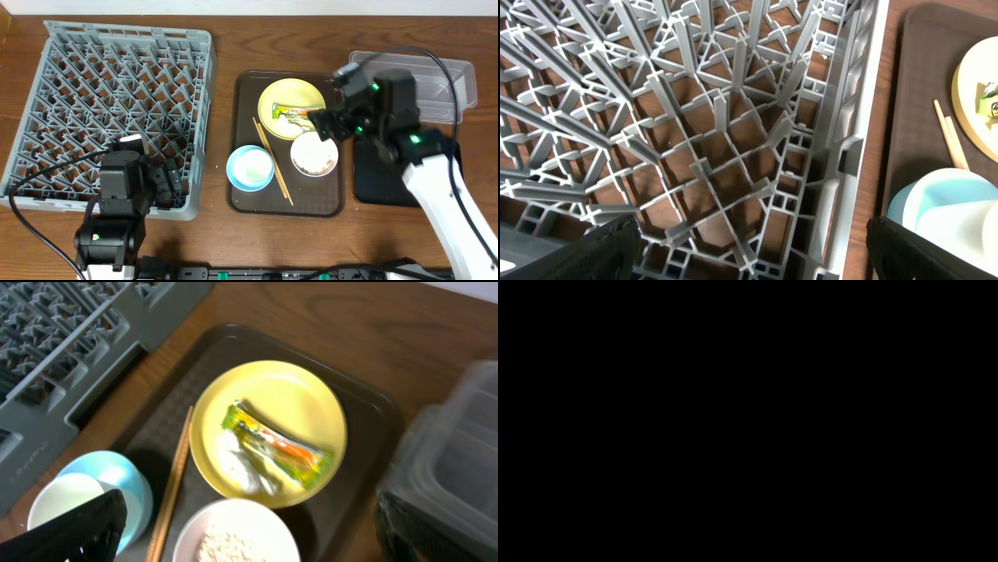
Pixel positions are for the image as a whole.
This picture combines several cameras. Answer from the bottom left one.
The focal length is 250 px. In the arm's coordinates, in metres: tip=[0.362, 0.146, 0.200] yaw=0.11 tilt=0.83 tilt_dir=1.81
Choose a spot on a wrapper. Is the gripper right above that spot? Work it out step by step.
Wrapper: pixel (281, 444)
Spot straight below the gripper: (270, 520)
Offset right in the image ≈ 0.013 m
Offset up in the image ≈ 0.085 m
Image right, in the arm's axes = (cos(yaw), sin(yaw)) = (cos(0.11), sin(0.11)) = (0.994, 0.110)
Image up, in the arm's axes = (-sin(yaw), cos(yaw)) = (-0.110, 0.994)
Move = offset right · image right + offset up · image up = 0.013 · (0.994, 0.110) + 0.085 · (-0.110, 0.994) = (0.004, 0.086) m
Target = tip + move = (0.362, 0.146) + (0.004, 0.086) = (0.366, 0.232) m
Length of the move = √(0.004² + 0.086²) = 0.086 m
Lined up (within 0.02 m)? 0.086 ≥ 0.02, so no
